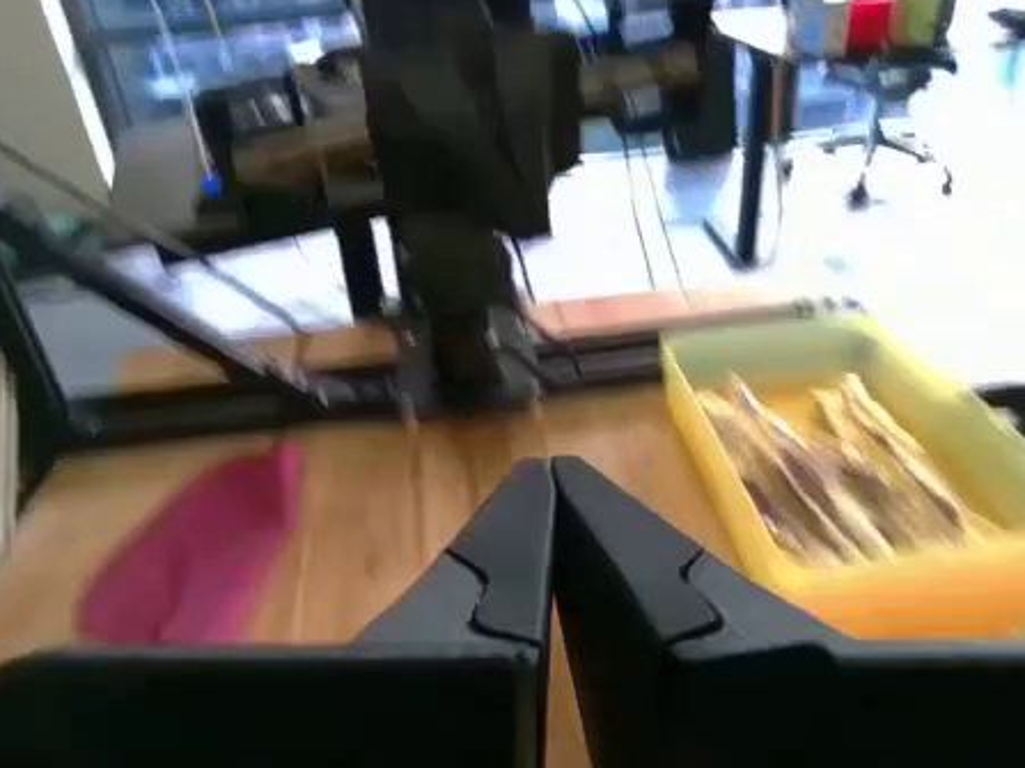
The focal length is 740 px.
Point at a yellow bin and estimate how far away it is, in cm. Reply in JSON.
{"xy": [787, 354], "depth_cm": 61.2}
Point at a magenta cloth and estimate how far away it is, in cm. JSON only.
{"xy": [177, 588], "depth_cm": 49.3}
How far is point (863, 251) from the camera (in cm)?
270.0
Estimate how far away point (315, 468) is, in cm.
59.8
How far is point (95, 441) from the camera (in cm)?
64.0
